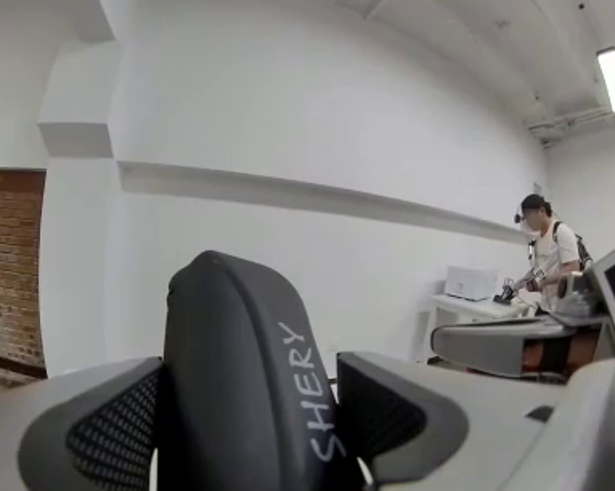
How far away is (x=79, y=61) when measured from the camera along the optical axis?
1.913 feet

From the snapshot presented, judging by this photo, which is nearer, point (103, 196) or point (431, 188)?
point (103, 196)

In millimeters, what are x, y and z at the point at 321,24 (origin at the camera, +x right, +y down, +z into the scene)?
(187, -1401, 1277)

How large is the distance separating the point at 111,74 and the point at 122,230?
741 mm

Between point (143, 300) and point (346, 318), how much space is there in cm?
124.1

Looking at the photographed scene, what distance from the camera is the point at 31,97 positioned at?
23.36 inches

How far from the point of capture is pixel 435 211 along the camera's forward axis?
1.88 metres

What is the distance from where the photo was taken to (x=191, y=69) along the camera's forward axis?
941 millimetres

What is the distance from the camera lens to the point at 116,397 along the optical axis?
0.05m

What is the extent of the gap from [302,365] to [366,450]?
1.57 inches

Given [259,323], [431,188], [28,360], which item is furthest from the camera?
[431,188]

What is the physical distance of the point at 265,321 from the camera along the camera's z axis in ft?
0.27

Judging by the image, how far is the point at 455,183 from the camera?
1.92 m

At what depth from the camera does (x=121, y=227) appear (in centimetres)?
94.6

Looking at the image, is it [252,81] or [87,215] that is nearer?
[87,215]

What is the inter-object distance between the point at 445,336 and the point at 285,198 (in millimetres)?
1217

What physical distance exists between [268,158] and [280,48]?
0.67 m

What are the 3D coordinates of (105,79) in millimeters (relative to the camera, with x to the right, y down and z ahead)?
(-793, -728, 657)

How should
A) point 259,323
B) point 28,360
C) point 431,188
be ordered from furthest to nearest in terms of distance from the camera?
point 431,188, point 28,360, point 259,323

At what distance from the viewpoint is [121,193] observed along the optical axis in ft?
3.03

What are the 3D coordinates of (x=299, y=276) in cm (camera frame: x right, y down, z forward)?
(-4.3, 18.2, 142.2)

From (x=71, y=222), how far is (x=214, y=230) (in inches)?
27.79
